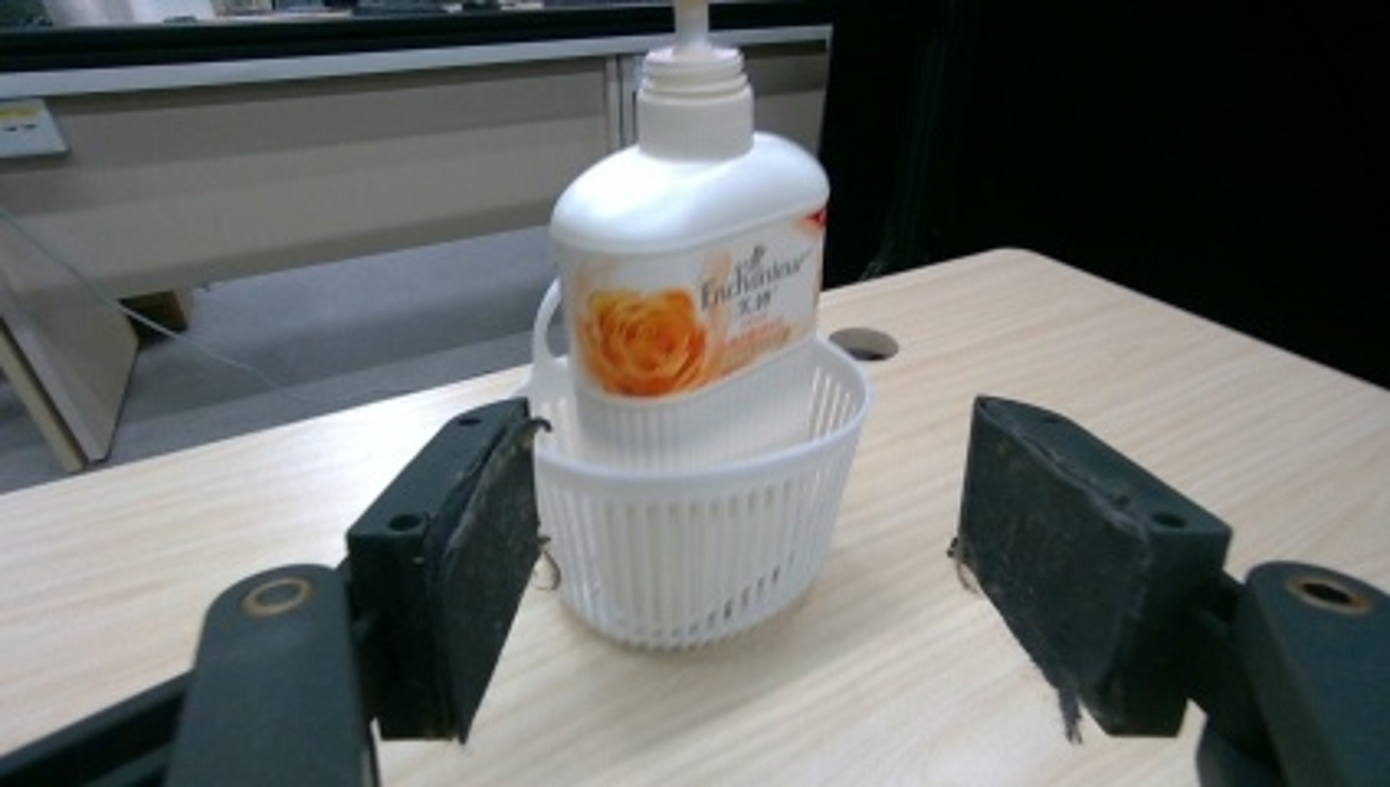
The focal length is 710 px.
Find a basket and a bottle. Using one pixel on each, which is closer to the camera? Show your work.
Basket: at (693, 545), depth: about 25.1 cm
Bottle: at (686, 221), depth: about 20.2 cm
Depths: 20.2 < 25.1
Closer to the camera: bottle
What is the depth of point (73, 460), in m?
1.401
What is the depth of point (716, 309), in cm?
21.9
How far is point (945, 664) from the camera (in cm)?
28.4
